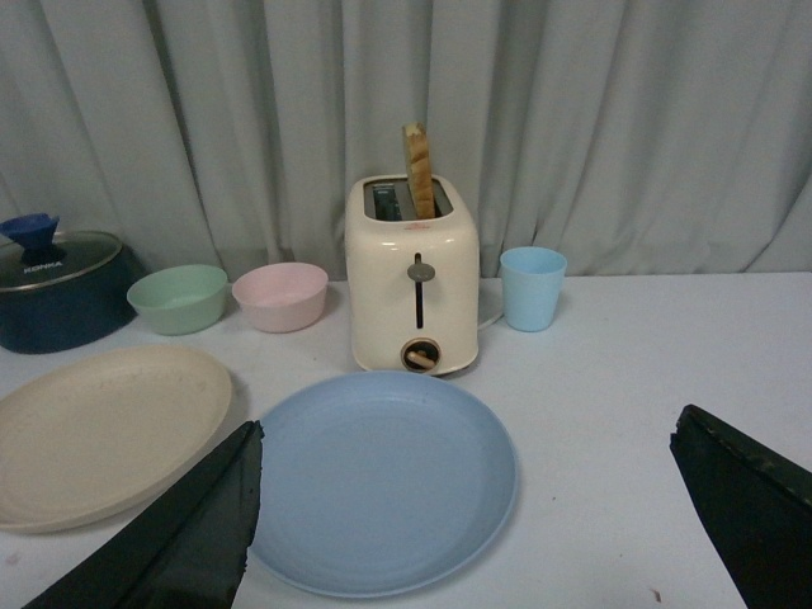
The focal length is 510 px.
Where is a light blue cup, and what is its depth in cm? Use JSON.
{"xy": [537, 297], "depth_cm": 58.3}
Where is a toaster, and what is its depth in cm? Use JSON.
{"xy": [412, 269], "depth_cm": 44.7}
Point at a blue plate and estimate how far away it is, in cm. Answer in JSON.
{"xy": [390, 472], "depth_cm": 41.7}
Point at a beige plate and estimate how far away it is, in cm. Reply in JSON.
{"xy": [105, 430], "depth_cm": 47.0}
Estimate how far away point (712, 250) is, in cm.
71.1
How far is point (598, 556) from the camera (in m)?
0.355
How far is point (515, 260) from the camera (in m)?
0.626
